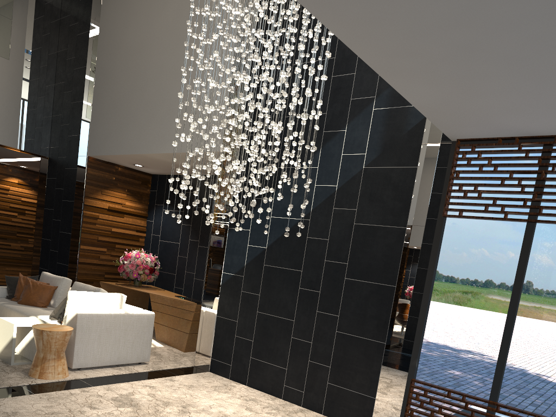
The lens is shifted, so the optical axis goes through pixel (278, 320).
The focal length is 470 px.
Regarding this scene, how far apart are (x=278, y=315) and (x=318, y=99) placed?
7.79ft

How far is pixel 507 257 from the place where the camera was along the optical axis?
3865 millimetres

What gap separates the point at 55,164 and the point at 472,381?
800 centimetres

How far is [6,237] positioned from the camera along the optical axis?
11039mm

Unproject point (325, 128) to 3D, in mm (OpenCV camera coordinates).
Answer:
(502, -2034, 4946)

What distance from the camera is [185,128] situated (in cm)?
631

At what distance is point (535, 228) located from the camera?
12.3 ft

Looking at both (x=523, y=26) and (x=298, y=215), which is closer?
(x=523, y=26)

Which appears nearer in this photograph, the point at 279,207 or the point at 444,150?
the point at 444,150

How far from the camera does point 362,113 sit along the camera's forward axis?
468 cm

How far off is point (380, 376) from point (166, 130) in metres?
4.55

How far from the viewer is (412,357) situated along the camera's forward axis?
4.32 metres

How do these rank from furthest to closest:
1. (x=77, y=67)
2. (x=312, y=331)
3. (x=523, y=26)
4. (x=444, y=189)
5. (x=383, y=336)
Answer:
(x=77, y=67), (x=312, y=331), (x=383, y=336), (x=444, y=189), (x=523, y=26)

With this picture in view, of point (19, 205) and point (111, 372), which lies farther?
point (19, 205)

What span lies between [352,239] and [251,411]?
203 cm

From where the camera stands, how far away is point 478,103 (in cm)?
317

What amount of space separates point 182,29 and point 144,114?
1.26 m

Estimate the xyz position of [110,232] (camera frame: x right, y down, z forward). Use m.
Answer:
(-3.01, -1.59, 8.42)

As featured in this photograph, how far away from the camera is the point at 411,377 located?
432 cm

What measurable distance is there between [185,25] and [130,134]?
1713 mm

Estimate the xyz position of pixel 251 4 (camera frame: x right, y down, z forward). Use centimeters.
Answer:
(-20, -241, 357)

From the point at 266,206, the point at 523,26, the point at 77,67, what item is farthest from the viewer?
the point at 77,67

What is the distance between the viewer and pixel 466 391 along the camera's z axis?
4.08 metres
